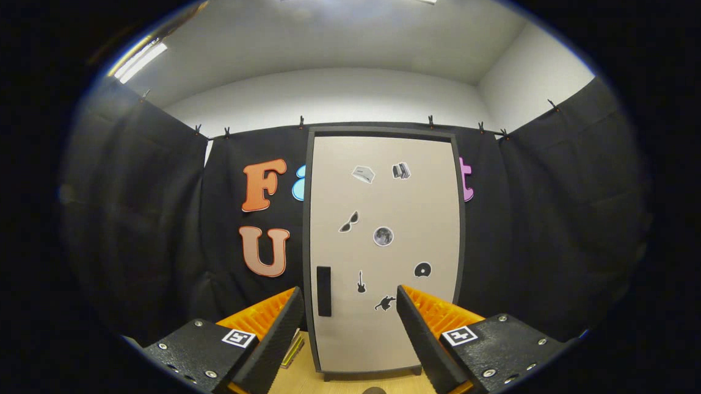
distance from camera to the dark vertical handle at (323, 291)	0.34 m
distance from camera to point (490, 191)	0.93 m
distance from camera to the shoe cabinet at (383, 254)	0.38 m
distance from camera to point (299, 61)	1.48 m
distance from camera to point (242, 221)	0.89 m
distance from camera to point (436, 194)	0.40 m
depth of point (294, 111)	1.42 m
